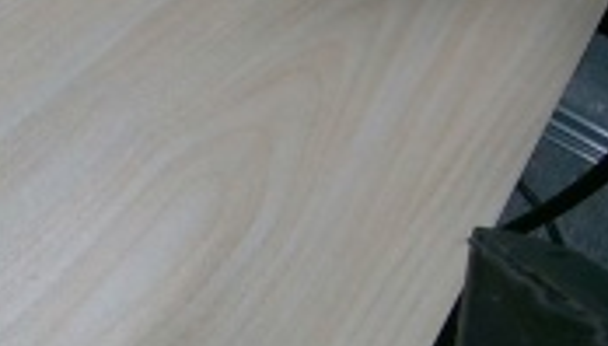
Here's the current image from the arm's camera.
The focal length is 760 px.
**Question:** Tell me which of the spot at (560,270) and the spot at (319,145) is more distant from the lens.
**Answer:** the spot at (319,145)

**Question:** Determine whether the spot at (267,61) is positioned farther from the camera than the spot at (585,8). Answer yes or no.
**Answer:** no

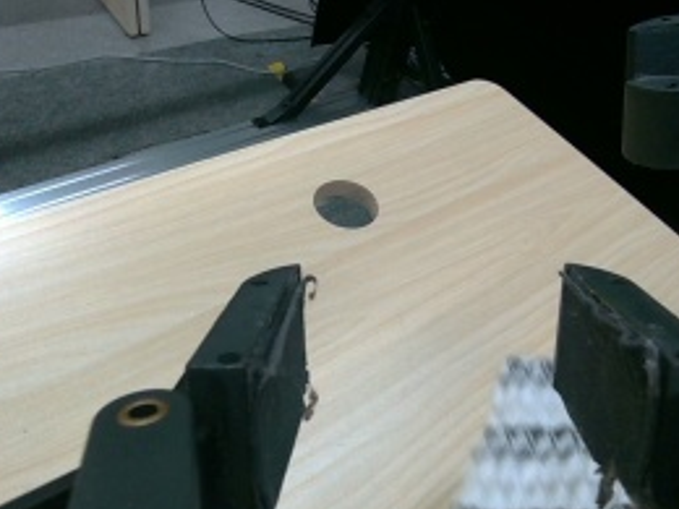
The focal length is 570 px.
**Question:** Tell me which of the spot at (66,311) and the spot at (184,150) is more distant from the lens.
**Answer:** the spot at (184,150)

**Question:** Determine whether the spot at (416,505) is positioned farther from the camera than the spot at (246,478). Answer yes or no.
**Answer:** yes

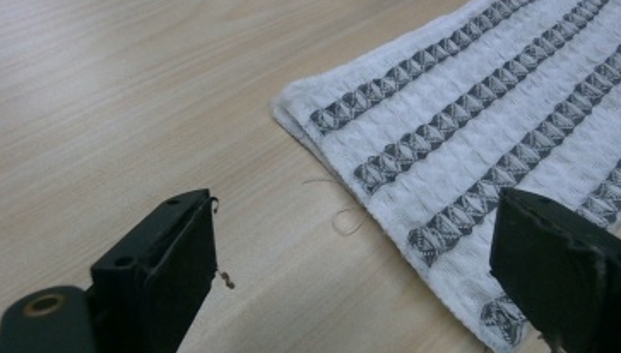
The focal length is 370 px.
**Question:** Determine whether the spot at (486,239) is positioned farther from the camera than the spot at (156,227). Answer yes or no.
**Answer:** yes

